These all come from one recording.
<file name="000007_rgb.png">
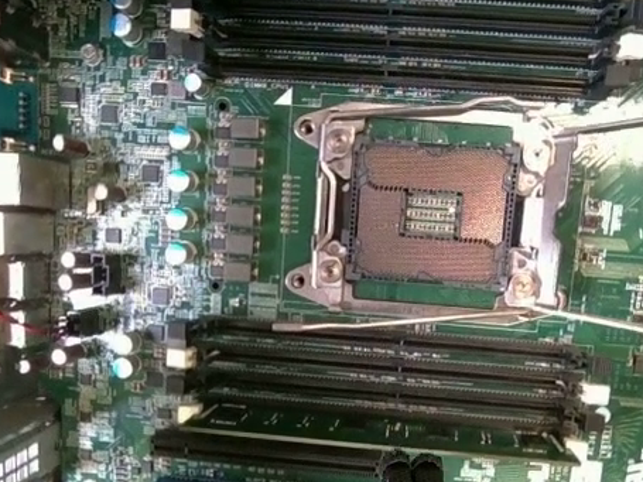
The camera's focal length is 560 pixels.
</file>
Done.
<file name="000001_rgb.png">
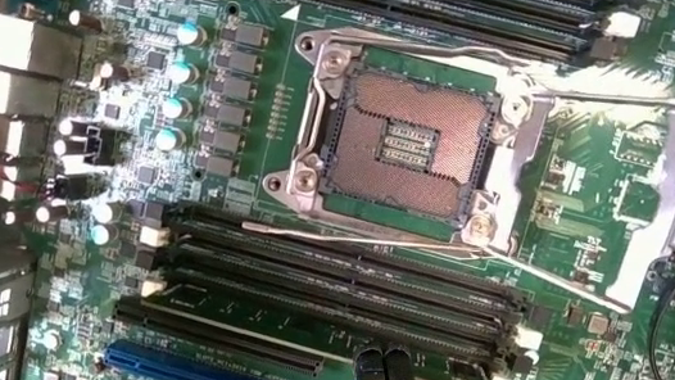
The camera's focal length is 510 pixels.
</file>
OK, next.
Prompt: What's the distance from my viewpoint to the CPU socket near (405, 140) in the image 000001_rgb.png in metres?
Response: 0.195 m

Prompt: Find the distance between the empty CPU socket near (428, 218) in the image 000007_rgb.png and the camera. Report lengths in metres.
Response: 0.201 m

